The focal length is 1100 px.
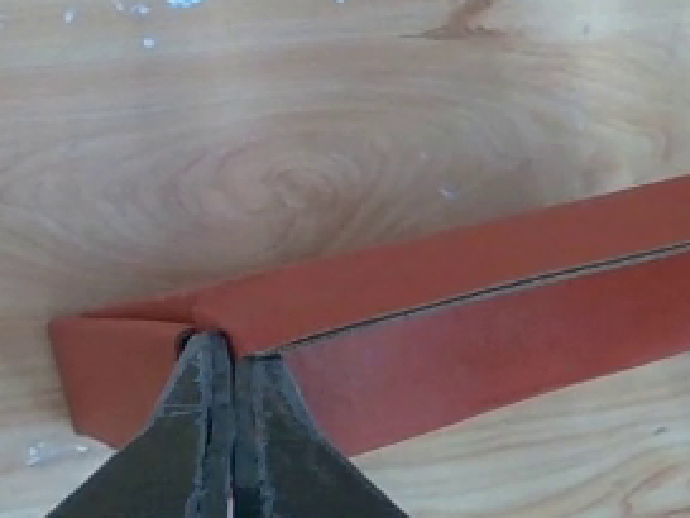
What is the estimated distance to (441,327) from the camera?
0.561 ft

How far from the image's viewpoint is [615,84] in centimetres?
29.6

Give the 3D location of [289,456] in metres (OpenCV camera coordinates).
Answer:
(-0.005, 0.018, 0.102)

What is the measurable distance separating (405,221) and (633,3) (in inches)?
3.71

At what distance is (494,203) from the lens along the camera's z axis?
27.6cm

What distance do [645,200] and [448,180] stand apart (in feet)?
0.270

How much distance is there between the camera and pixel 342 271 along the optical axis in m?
0.163

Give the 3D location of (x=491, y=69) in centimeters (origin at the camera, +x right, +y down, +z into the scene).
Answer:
(3.6, -4.8, 27.8)

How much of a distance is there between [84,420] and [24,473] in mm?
19

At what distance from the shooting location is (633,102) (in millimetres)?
299

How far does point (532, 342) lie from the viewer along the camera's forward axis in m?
0.183

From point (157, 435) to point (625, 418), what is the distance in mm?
207

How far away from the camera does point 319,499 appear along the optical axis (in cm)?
9.2

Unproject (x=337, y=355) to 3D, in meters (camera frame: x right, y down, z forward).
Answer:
(-0.001, 0.014, 0.162)

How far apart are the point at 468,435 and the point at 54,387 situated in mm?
102

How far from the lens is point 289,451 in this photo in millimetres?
104

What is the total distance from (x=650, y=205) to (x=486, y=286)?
47 mm

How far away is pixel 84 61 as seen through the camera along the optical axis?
22.9cm
